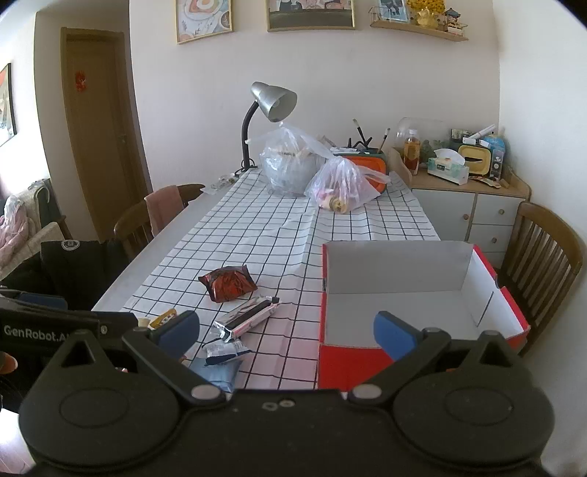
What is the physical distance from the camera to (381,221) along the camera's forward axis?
28.52 inches

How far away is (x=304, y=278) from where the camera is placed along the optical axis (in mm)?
536

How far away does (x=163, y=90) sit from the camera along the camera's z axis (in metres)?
1.09

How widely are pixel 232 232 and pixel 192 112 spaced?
0.81m

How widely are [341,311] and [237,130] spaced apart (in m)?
1.04

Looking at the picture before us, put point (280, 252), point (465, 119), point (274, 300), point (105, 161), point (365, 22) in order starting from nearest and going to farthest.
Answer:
point (274, 300) → point (280, 252) → point (365, 22) → point (465, 119) → point (105, 161)

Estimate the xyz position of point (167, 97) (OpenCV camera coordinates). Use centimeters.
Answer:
(-60.4, -76.1, 110.9)

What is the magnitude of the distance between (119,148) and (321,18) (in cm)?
226.0

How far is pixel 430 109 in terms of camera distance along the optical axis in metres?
1.01

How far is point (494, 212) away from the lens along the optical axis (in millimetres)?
874

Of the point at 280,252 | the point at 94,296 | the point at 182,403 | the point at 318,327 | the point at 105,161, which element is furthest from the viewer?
the point at 105,161

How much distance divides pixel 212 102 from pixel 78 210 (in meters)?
1.54

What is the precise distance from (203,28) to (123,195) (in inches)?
78.26

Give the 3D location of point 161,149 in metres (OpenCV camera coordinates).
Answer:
(-0.671, -0.531, 1.260)

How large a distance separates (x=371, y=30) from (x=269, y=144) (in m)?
0.72

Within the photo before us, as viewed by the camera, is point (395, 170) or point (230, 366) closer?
point (230, 366)

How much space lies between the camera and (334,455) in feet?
0.13

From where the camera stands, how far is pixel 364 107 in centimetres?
105.9

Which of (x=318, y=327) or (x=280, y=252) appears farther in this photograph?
(x=280, y=252)

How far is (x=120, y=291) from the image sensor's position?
0.53 metres

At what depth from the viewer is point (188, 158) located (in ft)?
4.19

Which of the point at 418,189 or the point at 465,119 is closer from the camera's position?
the point at 418,189

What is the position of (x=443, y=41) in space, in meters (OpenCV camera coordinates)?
(0.705, -0.952, 0.817)
